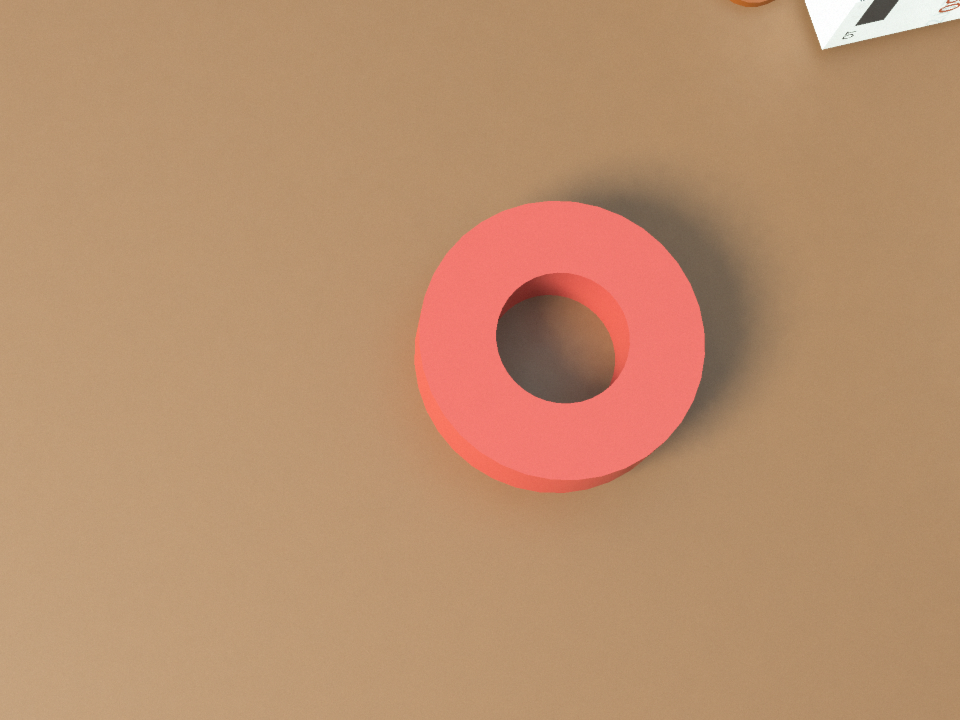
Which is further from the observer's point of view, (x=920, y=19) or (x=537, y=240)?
(x=920, y=19)

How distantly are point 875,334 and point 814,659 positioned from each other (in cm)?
8.4

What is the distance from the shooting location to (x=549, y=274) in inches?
14.46

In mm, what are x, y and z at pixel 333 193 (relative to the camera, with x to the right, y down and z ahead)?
(-37, -42, 386)

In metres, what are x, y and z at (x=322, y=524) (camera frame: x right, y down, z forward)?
(-0.038, 0.039, 0.366)

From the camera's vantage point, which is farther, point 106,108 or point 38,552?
point 106,108

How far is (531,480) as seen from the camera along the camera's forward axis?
1.182ft

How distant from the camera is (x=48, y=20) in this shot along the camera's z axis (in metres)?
0.39

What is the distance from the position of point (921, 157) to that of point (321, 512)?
0.598ft

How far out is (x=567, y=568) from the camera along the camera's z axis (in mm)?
369

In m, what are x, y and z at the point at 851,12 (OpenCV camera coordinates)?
(0.093, -0.087, 0.385)

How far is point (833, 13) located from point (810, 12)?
0.046ft

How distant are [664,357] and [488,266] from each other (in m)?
0.05

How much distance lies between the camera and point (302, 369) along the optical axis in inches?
14.75

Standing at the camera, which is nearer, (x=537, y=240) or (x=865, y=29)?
(x=537, y=240)

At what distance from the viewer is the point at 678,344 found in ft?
1.20

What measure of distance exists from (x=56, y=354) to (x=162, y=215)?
4.3 centimetres

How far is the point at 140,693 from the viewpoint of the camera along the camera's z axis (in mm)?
353

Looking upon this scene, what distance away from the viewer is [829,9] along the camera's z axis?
395 mm

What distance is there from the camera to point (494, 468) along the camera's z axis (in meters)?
0.36
